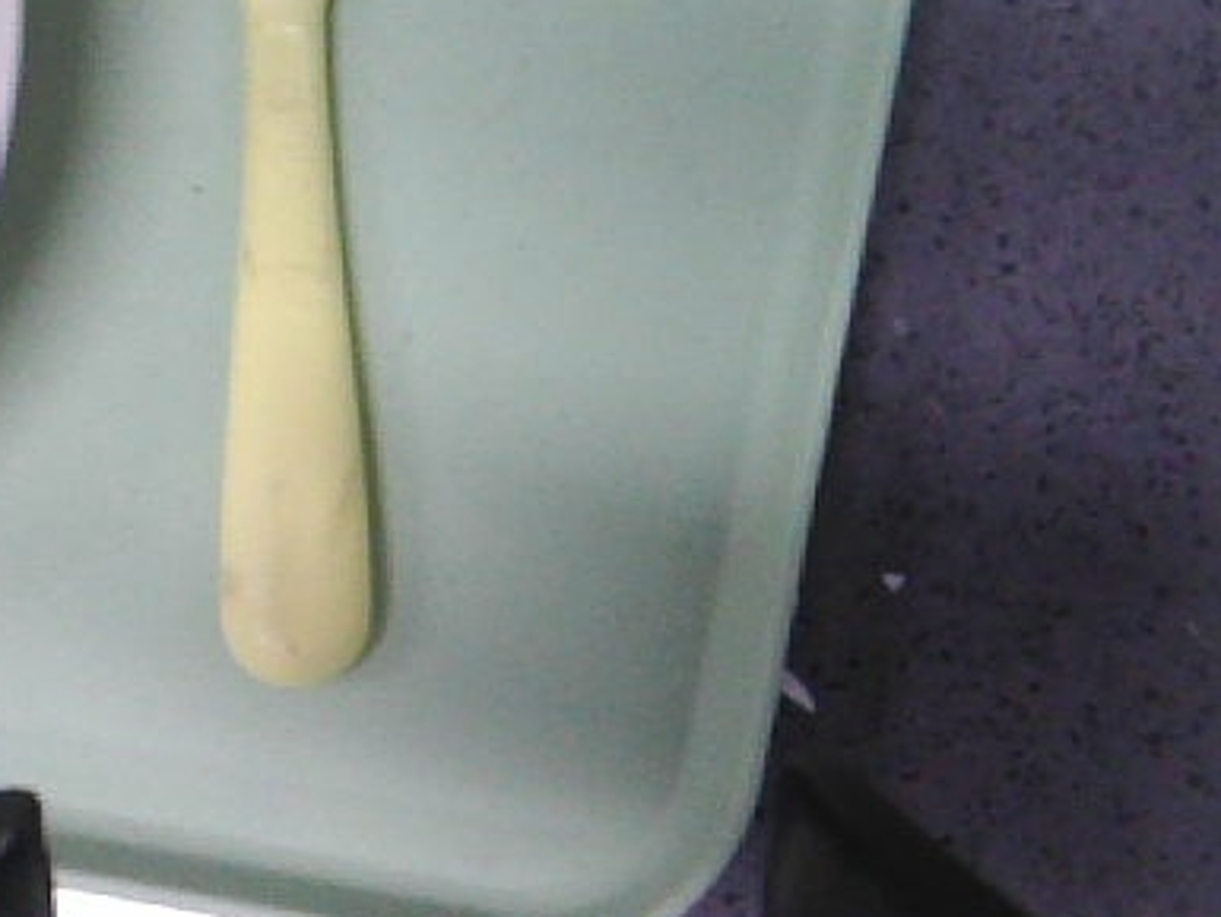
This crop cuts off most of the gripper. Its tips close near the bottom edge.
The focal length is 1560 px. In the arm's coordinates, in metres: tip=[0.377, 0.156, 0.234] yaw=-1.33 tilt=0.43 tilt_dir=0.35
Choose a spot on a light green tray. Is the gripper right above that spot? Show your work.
Light green tray: pixel (667, 379)
Spot straight below the gripper: (475, 735)
Gap right in the picture ≈ 0.031 m
Gap up in the picture ≈ 0.053 m
Picture right, in the arm's axes = (cos(yaw), sin(yaw)) = (cos(-1.33), sin(-1.33)) = (0.238, -0.971)
Picture up, in the arm's axes = (-sin(yaw), cos(yaw)) = (0.971, 0.238)
Move = gap right * picture right + gap up * picture up = 0.031 * (0.238, -0.971) + 0.053 * (0.971, 0.238) = (0.059, -0.017) m
Goal = tip + move = (0.377, 0.156) + (0.059, -0.017) = (0.436, 0.139) m
Distance to move = sqrt(0.059^2 + (-0.017)^2) = 0.061 m
Lined up (within 0.02 m)? 0.061 >= 0.02, so no
